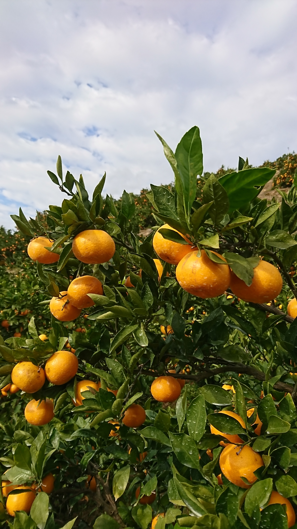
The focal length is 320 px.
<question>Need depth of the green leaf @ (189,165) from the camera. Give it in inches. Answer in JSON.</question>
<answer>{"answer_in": 15.5}</answer>
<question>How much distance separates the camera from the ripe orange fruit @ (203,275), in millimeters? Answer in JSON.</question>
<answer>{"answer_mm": 393}</answer>
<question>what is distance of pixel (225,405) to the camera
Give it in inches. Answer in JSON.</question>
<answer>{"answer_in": 20.5}</answer>
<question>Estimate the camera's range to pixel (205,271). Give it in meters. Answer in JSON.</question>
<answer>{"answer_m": 0.394}</answer>
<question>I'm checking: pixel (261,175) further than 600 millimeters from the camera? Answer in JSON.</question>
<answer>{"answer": false}</answer>
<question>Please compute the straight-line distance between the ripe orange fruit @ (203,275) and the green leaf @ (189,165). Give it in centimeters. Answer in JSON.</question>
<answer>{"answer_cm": 13.6}</answer>
